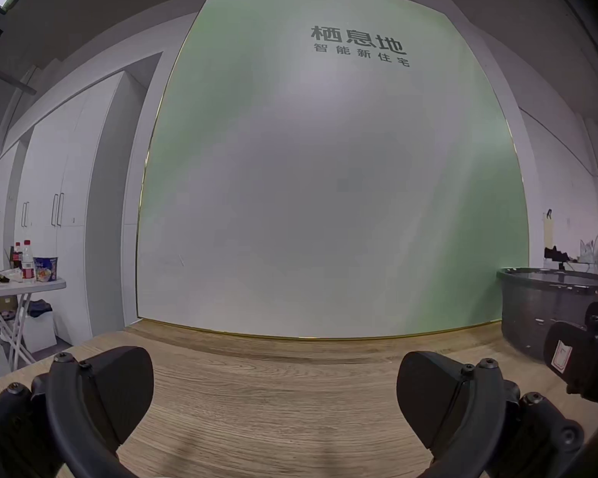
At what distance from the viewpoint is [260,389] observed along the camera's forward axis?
0.795 feet

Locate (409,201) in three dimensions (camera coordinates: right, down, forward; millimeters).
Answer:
(248, -83, 445)

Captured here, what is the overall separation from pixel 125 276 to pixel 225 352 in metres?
0.960

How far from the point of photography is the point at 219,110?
44.2 cm

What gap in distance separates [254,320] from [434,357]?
402mm

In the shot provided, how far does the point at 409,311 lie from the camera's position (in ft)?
1.415

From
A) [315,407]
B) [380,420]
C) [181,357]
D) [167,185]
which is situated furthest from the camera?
[167,185]

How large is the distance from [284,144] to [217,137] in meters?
0.156

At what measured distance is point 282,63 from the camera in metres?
0.458

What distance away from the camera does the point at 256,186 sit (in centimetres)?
43.6

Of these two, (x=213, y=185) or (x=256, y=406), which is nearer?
(x=256, y=406)

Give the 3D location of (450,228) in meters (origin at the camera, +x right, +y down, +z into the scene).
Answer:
(0.364, -0.027, 0.445)

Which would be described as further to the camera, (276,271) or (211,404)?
(276,271)

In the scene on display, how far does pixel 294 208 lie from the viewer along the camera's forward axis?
0.436 meters

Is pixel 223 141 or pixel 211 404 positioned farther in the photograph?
pixel 223 141

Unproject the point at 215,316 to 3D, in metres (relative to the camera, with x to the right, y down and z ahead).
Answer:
(-0.174, 0.165, 0.418)

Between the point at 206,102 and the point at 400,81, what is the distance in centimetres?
53.0

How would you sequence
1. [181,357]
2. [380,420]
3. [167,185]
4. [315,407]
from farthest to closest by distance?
[167,185] → [181,357] → [315,407] → [380,420]

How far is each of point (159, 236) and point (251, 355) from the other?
0.324 metres

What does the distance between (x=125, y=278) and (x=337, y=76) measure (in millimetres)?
1280

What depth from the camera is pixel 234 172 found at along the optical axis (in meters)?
0.435

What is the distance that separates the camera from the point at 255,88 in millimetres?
449

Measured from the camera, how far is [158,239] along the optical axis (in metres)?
0.421
